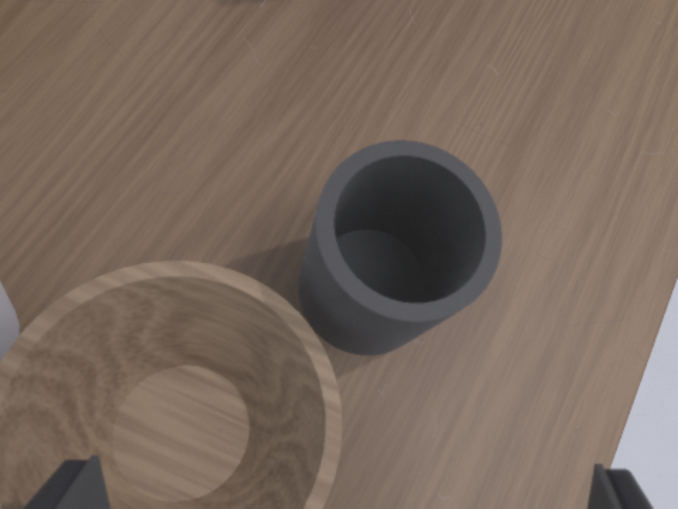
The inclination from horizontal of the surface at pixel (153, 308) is 61 deg.
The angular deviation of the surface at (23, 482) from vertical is 29 deg.
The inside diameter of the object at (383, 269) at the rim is 43 millimeters.
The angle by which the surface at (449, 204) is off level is 90 deg.
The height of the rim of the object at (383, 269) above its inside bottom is 62 millimeters.
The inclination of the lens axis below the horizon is 71 deg.
